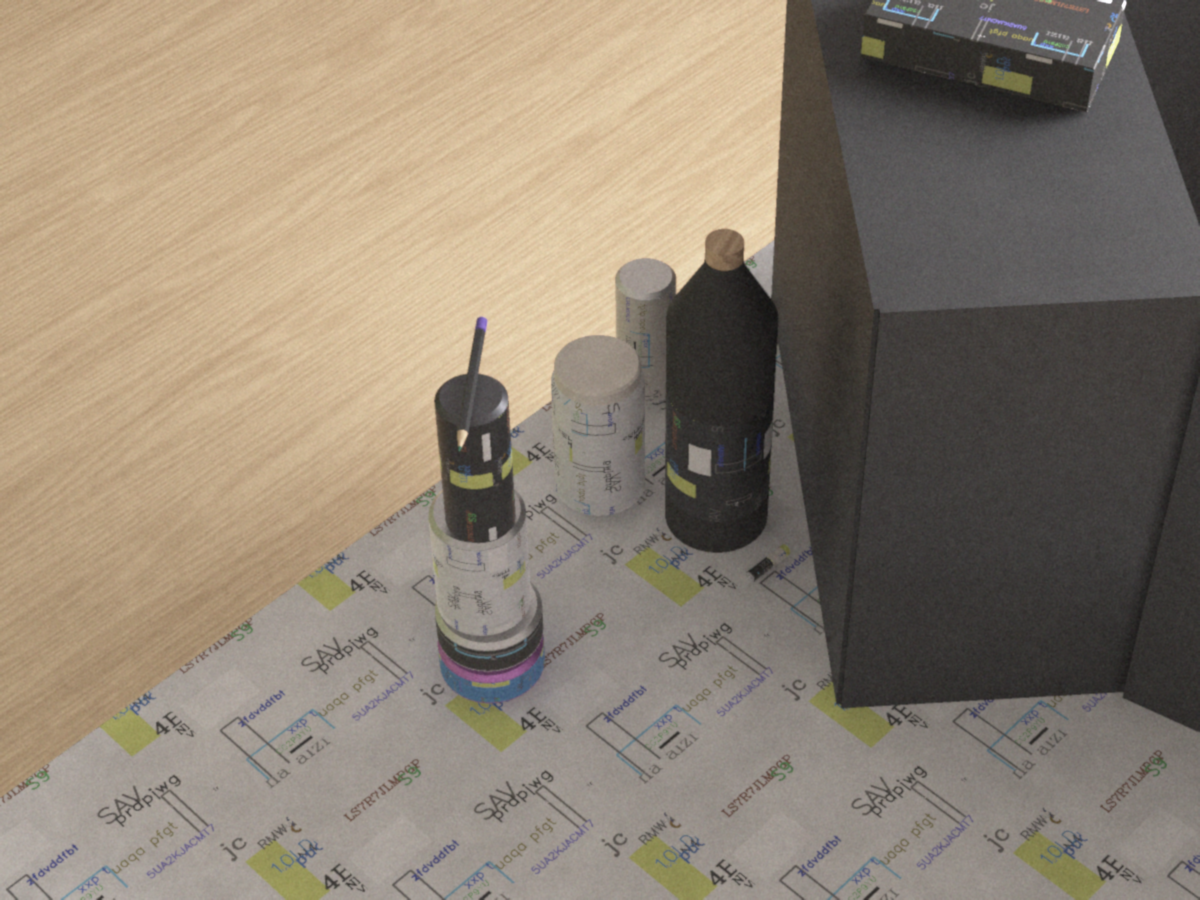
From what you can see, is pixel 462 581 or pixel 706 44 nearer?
pixel 462 581

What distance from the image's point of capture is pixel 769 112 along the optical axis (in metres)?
3.729

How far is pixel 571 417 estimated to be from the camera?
1.937 meters

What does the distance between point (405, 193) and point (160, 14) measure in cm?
63.2

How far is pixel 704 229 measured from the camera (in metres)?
3.542

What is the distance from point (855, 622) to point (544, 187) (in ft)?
6.264

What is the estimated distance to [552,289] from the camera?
11.342 ft

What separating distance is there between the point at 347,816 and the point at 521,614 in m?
0.205

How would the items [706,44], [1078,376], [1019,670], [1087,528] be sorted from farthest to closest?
[706,44]
[1019,670]
[1087,528]
[1078,376]

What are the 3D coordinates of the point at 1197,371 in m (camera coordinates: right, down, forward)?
(0.410, -0.054, 1.623)

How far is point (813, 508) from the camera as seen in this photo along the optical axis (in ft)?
6.439

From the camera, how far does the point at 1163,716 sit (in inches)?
73.46

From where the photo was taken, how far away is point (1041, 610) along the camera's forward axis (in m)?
1.804

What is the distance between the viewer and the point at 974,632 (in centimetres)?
181.9

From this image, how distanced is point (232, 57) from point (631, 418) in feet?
6.865

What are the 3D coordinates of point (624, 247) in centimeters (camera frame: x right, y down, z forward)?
(3.6, -30.1, 351.7)

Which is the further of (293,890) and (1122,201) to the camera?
(293,890)
